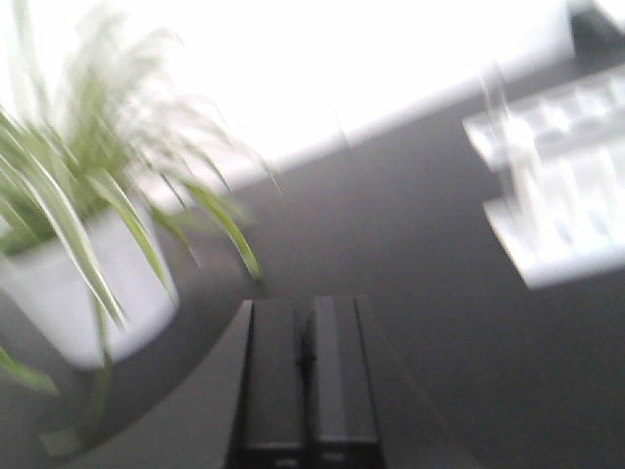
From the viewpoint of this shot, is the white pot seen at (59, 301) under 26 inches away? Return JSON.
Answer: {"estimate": true}
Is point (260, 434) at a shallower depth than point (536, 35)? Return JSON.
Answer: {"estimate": true}
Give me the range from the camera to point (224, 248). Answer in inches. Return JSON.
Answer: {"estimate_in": 26.7}
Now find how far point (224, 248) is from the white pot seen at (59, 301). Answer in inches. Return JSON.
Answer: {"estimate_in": 9.9}
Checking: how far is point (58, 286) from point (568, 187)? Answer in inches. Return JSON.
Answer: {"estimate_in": 18.0}
